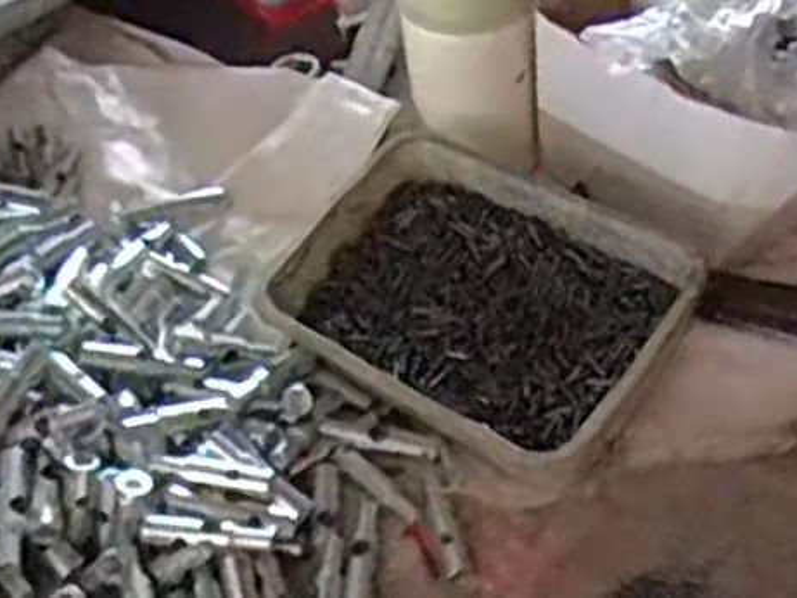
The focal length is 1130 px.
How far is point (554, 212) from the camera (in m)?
0.480
